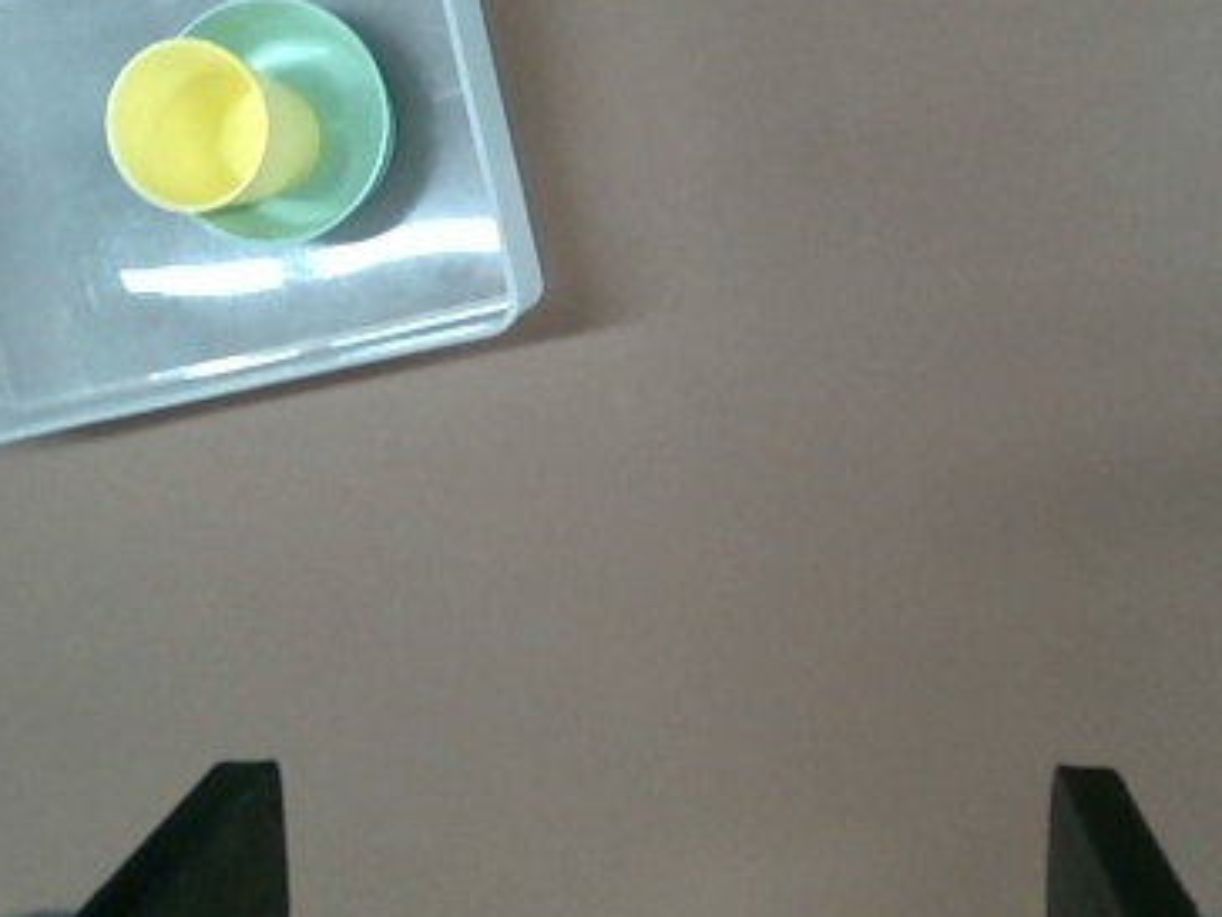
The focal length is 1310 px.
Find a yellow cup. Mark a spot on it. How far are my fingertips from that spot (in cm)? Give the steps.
Where the fingertips would meet: at (667, 845), depth ≈ 16.4 cm
Yellow cup: at (206, 136), depth ≈ 63.8 cm
Forward = object depth - fingertip depth = 63.8 - 16.4 = 47.4 cm
Right of the fingertips ≈ -25.7 cm
Down from the fingertips ≈ -16.9 cm
Straight-line distance = √(forward² + right² + down²) = √(47.4² + (-25.7)² + (-16.9)²) = 56.5 cm
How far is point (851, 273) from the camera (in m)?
0.66
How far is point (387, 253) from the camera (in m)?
0.67
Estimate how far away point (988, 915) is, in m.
0.67
